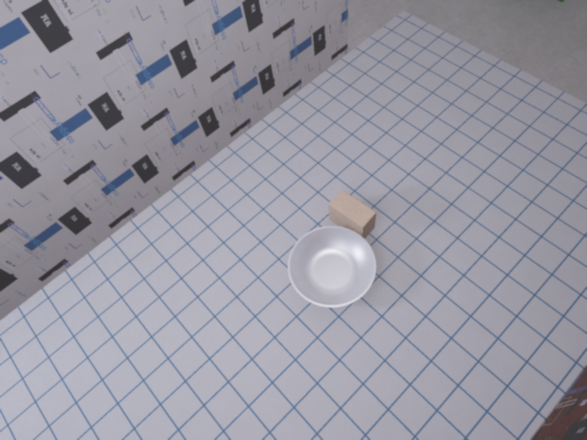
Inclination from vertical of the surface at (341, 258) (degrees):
90
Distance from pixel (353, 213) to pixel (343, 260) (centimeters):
8
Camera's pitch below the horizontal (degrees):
60
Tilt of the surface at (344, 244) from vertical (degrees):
51
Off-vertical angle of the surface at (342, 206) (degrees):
89
